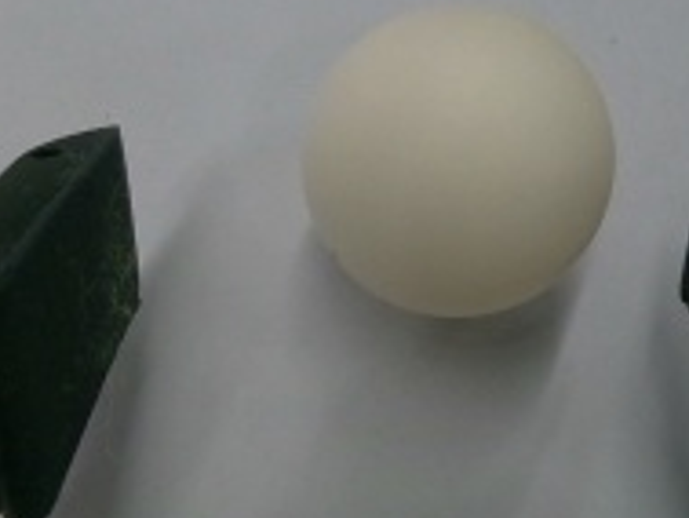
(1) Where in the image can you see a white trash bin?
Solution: I don't see any white trash bin in this image.
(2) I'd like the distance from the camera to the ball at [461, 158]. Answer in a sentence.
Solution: The depth is 8.5 cm.
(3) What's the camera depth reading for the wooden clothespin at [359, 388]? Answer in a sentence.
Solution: I can't see the wooden clothespin here.
